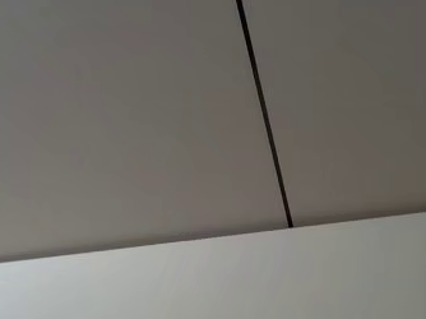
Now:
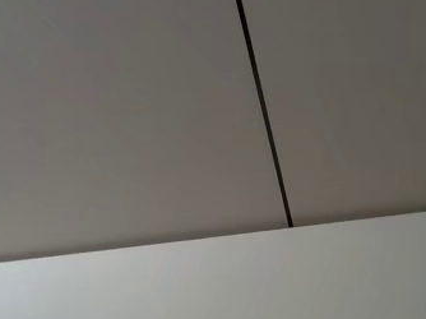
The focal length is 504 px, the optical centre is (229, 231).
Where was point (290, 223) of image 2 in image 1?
[290, 224]
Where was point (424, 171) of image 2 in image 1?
[425, 171]
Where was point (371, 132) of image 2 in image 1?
[372, 131]
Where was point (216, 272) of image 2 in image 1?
[217, 272]
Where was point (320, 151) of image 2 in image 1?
[321, 151]
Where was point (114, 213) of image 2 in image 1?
[115, 214]
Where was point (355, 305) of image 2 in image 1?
[356, 305]
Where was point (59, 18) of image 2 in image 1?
[59, 18]
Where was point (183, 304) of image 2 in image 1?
[183, 304]
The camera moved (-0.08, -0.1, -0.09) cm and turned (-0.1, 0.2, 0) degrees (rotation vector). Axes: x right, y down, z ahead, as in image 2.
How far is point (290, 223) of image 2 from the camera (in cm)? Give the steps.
In image 1: (290, 224)
Lens distortion: small
Without the rotation = (290, 224) rotated by (0.1, -0.2, 0) degrees = (288, 223)
Shift in x = 288 - 290 = -2 px, too small to triangulate
Depth by eye ~ 50.9 cm
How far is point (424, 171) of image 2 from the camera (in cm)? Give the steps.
In image 1: (425, 171)
Lens distortion: small
Without the rotation = (425, 171) rotated by (0.1, -0.2, 0) degrees = (423, 170)
Shift in x = 423 - 424 = -1 px, too small to triangulate
Depth by eye ~ 44.8 cm
